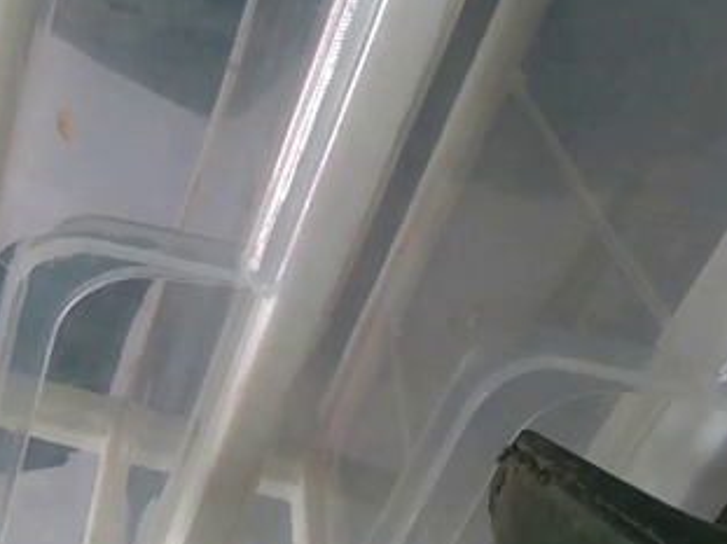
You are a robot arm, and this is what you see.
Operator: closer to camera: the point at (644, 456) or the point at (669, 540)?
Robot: the point at (669, 540)
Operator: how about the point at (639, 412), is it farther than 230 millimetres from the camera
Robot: no
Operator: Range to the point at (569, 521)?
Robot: about 121 millimetres
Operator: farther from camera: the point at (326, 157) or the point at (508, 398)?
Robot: the point at (508, 398)
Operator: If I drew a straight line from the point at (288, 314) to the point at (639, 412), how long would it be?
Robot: about 69 millimetres
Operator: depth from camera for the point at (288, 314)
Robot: about 122 millimetres
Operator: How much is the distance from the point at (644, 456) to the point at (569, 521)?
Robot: about 46 millimetres
